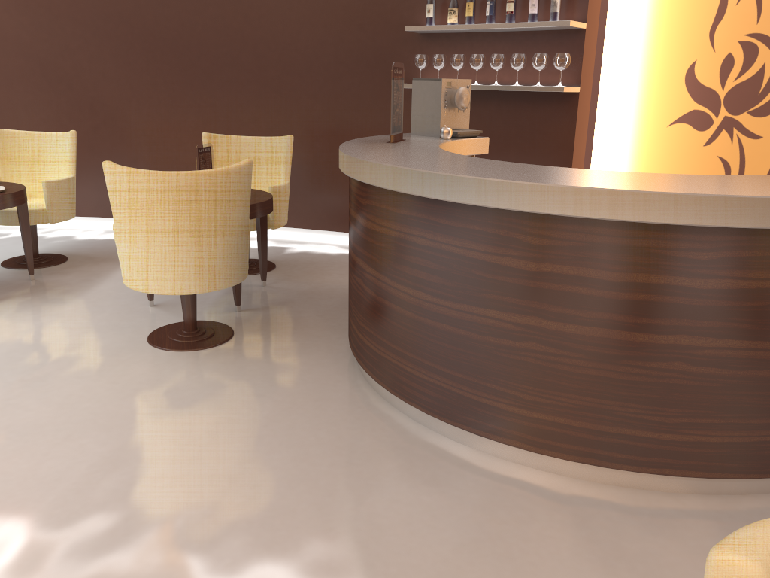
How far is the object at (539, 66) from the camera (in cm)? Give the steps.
Edge pixels: (540, 53), (536, 86)
True size ≈ 23.8 cm
Size in the image = √((540 − 536)² + (86 − 53)²) = 33 px
Focal length ≈ 670 px
Depth = focal length × true size / size in the image = 670 × 23.8 / 33 = 483.2 cm
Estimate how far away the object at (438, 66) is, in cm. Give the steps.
Edge pixels: (438, 53), (438, 78)
True size ≈ 19.2 cm
Size in the image = 78 − 53 = 25 px
Depth = focal length × true size / size in the image = 670 × 19.2 / 25 = 514.6 cm
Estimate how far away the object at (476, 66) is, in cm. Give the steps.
Edge pixels: (477, 53), (474, 84)
True size ≈ 23.8 cm
Size in the image = √((477 − 474)² + (84 − 53)²) = 31 px
Depth = focal length × true size / size in the image = 670 × 23.8 / 31 = 514.4 cm
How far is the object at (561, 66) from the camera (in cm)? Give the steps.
Edge pixels: (561, 52), (561, 86)
True size ≈ 23.5 cm
Size in the image = 86 − 52 = 34 px
Depth = focal length × true size / size in the image = 670 × 23.5 / 34 = 463.1 cm
